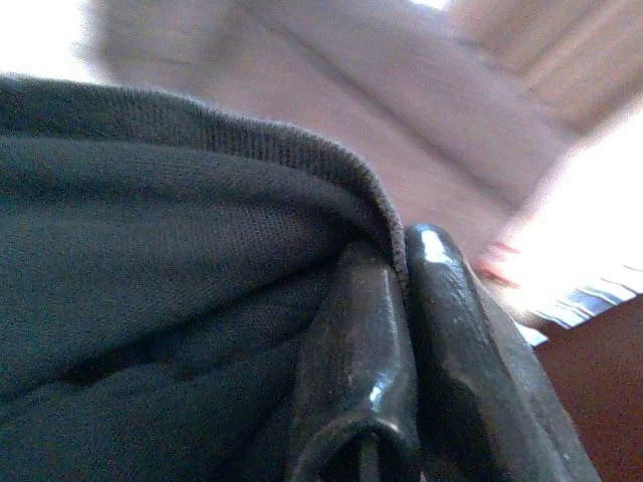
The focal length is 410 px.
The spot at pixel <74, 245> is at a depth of 82 mm.
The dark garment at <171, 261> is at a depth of 83 mm.
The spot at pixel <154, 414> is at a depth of 71 mm.
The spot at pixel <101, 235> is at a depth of 83 mm.
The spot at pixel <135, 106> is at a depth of 82 mm.
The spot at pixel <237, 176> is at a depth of 81 mm.
